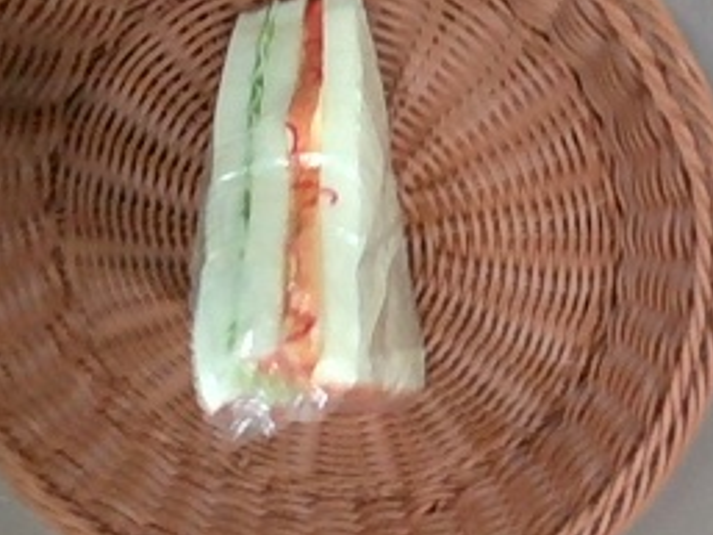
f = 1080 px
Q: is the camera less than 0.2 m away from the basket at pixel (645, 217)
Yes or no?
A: No.
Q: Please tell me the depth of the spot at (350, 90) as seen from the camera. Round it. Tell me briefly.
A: About 0.34 m.
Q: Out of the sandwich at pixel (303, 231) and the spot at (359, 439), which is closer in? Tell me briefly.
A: It's the sandwich at pixel (303, 231).
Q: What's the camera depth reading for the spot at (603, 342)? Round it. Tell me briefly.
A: The depth is 0.40 m.
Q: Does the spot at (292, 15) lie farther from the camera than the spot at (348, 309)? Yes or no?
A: Yes.
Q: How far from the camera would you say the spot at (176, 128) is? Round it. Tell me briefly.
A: Roughly 0.41 m.
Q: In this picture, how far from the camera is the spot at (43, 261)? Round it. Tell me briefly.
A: Close to 0.43 m.
